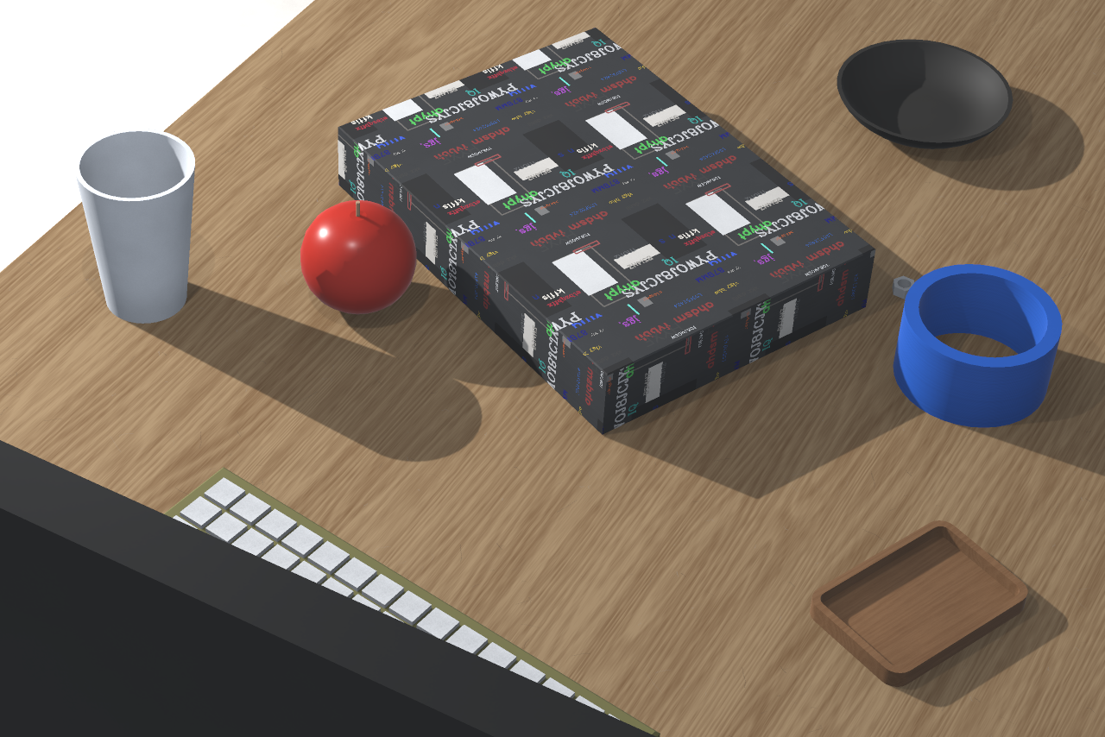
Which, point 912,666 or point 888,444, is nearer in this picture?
point 912,666

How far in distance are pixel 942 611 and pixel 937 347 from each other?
0.564 feet

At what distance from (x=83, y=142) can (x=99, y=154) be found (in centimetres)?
127.3

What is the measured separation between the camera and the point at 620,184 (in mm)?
1523

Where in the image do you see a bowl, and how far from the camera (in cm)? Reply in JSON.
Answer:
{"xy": [924, 93], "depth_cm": 168.5}

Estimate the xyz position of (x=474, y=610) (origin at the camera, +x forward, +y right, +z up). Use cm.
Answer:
(131.8, -4.2, -13.0)

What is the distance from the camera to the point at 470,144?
5.073 feet

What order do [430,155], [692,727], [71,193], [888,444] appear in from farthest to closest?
[71,193], [430,155], [888,444], [692,727]

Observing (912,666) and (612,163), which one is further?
(612,163)

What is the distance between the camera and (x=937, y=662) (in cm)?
130.2

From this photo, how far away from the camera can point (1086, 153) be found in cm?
165.0

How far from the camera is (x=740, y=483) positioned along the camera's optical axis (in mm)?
1400

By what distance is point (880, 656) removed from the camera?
4.241 ft

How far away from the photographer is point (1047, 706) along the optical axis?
1287mm

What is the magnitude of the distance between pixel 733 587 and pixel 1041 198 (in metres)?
0.420

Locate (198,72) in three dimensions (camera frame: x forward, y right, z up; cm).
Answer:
(279.9, -40.5, 33.9)

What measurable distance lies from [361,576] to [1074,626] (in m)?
0.387

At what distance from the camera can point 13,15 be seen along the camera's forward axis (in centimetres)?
286.6
